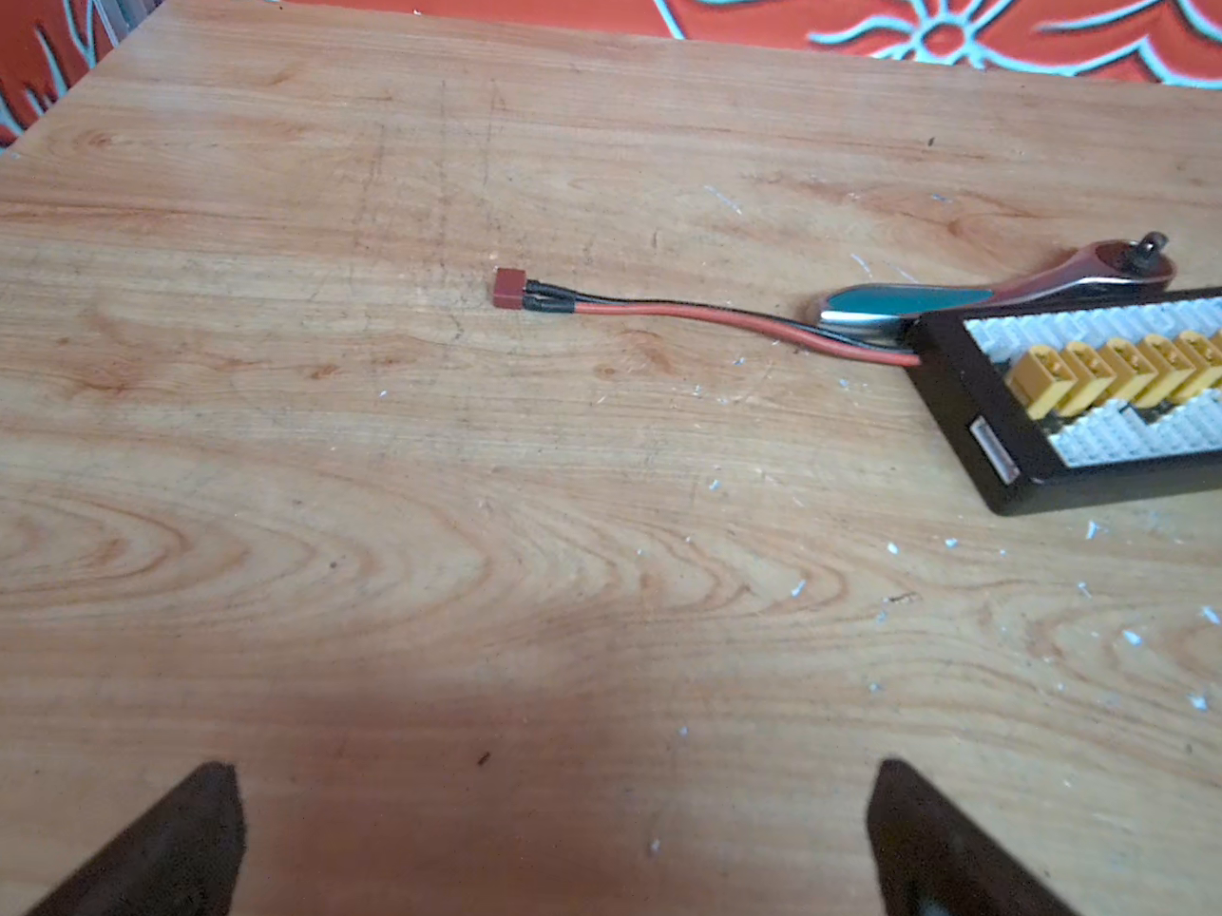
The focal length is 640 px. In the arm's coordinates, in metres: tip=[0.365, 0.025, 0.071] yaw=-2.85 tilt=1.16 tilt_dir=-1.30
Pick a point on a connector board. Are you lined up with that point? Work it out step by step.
Connector board: pixel (1193, 391)
Where the gripper would land if lowered vertically: (541, 858)
Gap right in the picture ≈ 0.207 m
Gap up in the picture ≈ 0.114 m
Picture right, in the arm's axes = (cos(yaw), sin(yaw)) = (cos(-2.85), sin(-2.85)) = (-0.958, -0.287)
Picture up, in the arm's axes = (-sin(yaw), cos(yaw)) = (0.287, -0.958)
Move = gap right × picture right + gap up × picture up = 0.207 × (-0.958, -0.287) + 0.114 × (0.287, -0.958) = (-0.166, -0.169) m
Target = tip + move = (0.365, 0.025) + (-0.166, -0.169) = (0.199, -0.144) m
Length of the move = √((-0.166)² + (-0.169)²) = 0.237 m
Lined up (within 0.02 m)? 0.237 ≥ 0.02, so no
